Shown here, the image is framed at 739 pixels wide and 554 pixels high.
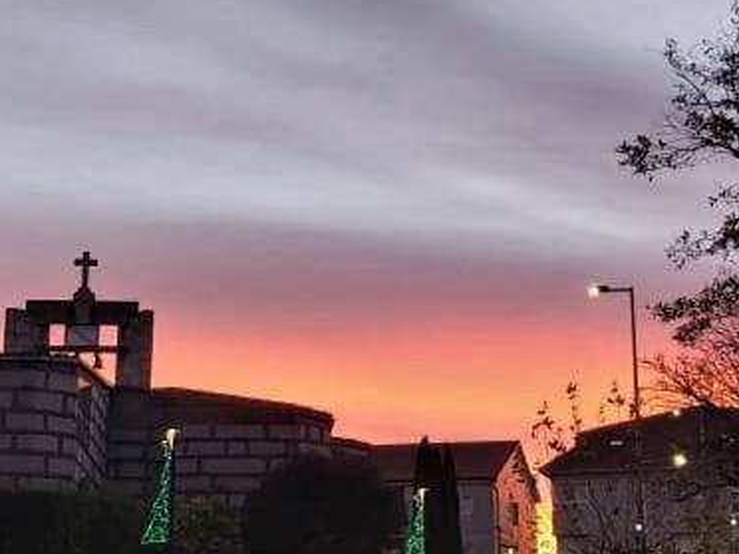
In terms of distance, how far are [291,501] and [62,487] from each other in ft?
28.1

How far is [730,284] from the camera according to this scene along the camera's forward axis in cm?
2280

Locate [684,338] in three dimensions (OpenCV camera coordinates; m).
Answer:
(6.27, 1.23, 24.74)

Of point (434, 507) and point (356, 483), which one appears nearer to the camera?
point (356, 483)

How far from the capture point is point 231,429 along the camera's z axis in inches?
1966

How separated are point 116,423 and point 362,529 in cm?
1174

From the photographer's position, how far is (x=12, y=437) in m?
39.4

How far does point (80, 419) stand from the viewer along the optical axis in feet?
138

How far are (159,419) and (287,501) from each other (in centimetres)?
803

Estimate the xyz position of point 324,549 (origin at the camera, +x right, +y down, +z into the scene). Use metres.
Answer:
(-1.53, 9.43, 43.17)

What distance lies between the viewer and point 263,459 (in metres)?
49.8

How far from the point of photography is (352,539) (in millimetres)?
44001

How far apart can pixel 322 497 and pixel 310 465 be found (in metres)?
1.29

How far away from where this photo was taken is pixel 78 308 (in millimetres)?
52104

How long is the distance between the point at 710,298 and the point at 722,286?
323 millimetres

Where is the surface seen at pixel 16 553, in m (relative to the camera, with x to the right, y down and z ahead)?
(-10.15, 7.97, 36.11)

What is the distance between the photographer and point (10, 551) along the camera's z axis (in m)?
36.1

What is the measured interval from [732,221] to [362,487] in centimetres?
2539

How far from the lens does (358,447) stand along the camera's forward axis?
57120 millimetres

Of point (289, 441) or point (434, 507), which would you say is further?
point (434, 507)
